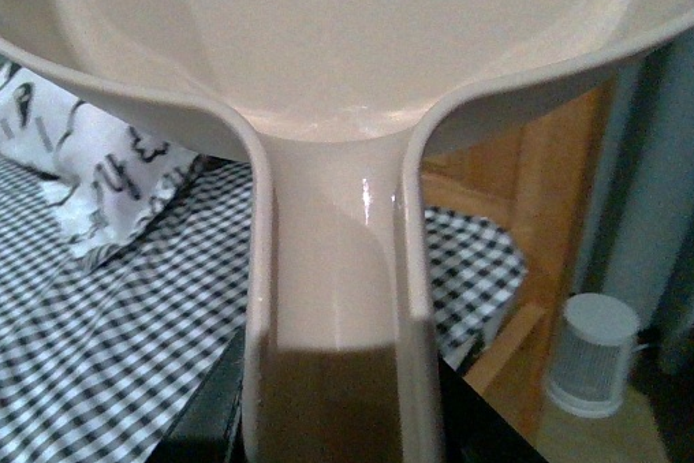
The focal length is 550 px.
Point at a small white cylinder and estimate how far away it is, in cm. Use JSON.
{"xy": [596, 350], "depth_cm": 119.2}
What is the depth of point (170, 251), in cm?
68.6
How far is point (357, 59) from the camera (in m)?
0.166
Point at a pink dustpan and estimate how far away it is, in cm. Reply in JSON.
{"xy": [305, 8], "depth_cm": 17.0}
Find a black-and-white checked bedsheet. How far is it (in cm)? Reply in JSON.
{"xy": [18, 309], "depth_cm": 60.9}
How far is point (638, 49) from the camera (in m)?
0.090
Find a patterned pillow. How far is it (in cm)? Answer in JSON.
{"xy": [66, 138], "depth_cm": 74.7}
